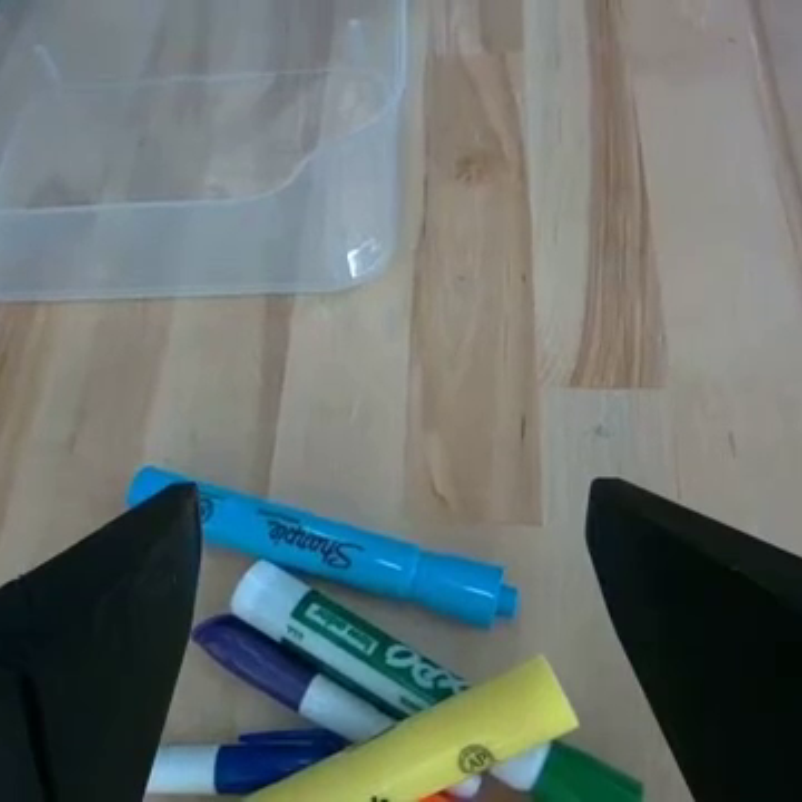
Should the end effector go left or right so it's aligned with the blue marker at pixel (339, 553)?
The blue marker at pixel (339, 553)? left.
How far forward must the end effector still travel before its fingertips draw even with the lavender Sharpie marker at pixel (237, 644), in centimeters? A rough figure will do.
Around 7 cm to go.
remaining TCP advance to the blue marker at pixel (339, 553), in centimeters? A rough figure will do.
8 cm in the pointing direction.
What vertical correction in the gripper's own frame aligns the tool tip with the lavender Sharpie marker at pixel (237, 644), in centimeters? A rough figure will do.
It's 8 cm down in the gripper's frame.
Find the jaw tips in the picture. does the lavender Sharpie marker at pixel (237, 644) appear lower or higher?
In the picture, the lavender Sharpie marker at pixel (237, 644) appears lower than the jaw tips.
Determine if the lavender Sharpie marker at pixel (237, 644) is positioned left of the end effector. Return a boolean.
True
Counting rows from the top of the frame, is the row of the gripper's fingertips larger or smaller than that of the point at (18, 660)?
The row number is smaller for the gripper's fingertips.
